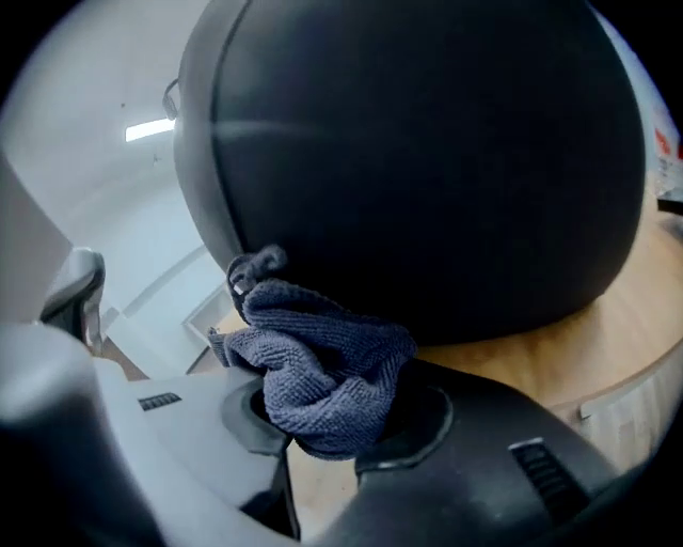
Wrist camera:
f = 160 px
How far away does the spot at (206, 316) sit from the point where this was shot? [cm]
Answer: 233.6 cm
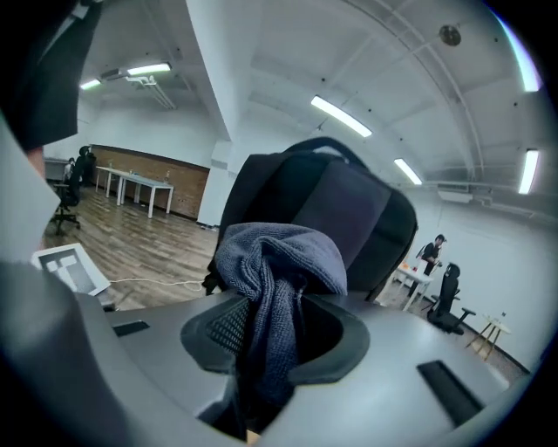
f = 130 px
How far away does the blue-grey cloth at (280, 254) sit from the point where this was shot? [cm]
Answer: 9.8 cm
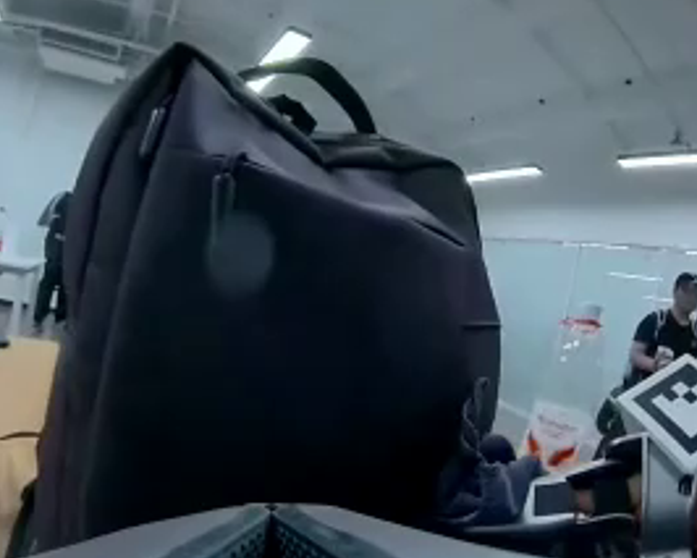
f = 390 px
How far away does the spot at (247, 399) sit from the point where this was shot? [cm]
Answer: 16.5 cm
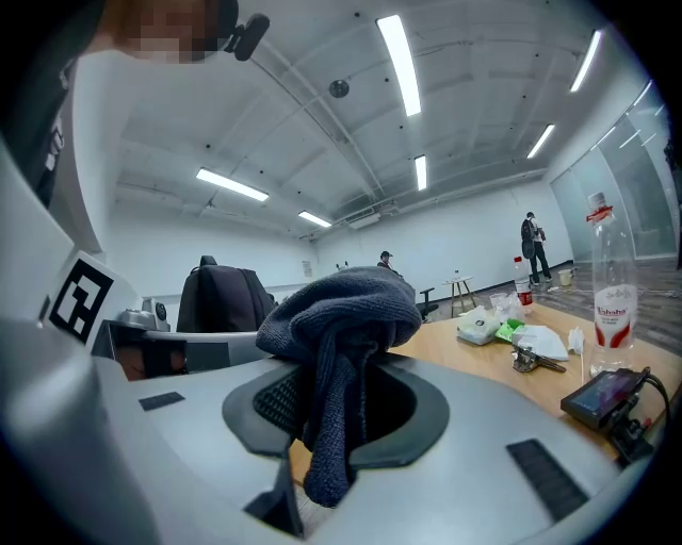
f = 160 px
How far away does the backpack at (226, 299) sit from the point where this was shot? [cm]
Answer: 28.5 cm
